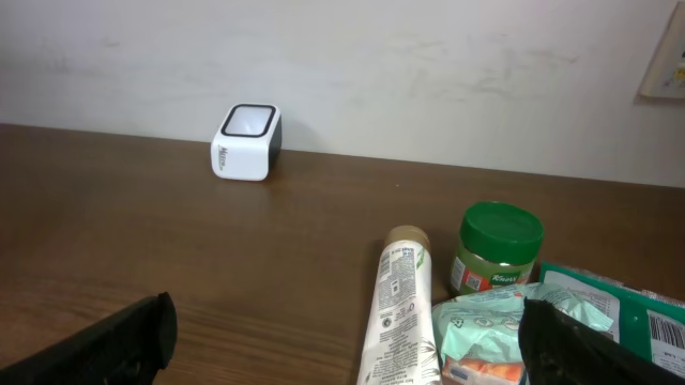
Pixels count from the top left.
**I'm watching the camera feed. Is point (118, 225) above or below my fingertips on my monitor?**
above

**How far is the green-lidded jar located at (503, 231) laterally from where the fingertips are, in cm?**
right 13.7 centimeters

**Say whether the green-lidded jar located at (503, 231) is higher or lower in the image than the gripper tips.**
higher

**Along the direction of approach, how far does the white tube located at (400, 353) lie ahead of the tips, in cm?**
10.0 centimeters

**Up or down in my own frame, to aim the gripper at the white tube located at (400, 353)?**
down

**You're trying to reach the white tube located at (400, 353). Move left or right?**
right

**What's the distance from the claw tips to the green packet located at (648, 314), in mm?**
350 millimeters

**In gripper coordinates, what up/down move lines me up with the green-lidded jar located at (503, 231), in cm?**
down 8.0 centimeters

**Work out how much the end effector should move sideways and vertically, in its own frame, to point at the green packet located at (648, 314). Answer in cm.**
right 27.1 centimeters, down 15.4 centimeters

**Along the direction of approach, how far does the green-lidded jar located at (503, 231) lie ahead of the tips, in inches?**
7.1 inches

